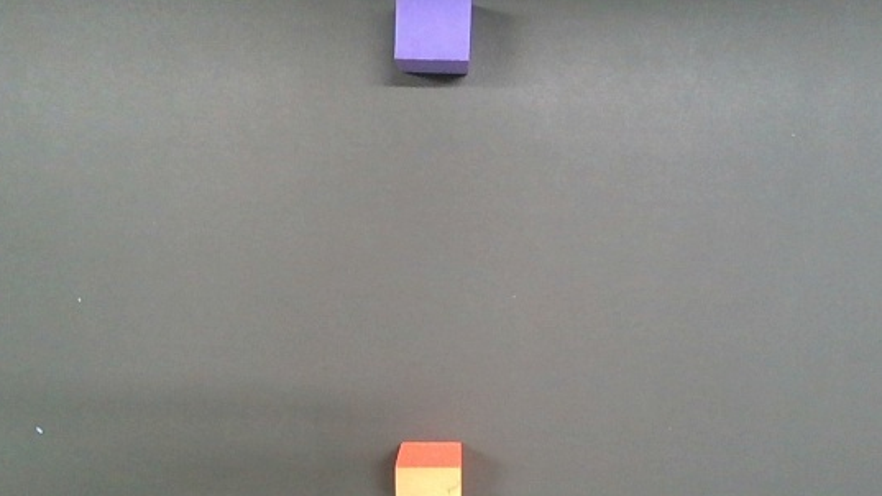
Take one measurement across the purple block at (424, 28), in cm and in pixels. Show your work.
Real span ≈ 6.1 cm
Edge pixels: (396, 28), (470, 28)
Span in pixels = 470 - 396 = 74 px
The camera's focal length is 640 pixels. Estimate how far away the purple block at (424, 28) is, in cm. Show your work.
Distance = focal length × real span / span in pixels = 640 × 6.1 / 74 = 52.8 cm
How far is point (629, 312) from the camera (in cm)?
60.7
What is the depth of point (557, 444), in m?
0.634
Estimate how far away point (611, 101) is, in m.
0.574
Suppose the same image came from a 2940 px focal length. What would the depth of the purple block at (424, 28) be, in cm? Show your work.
Distance = focal length × real span / span in pixels = 2940 × 6.1 / 74 = 242.4 cm
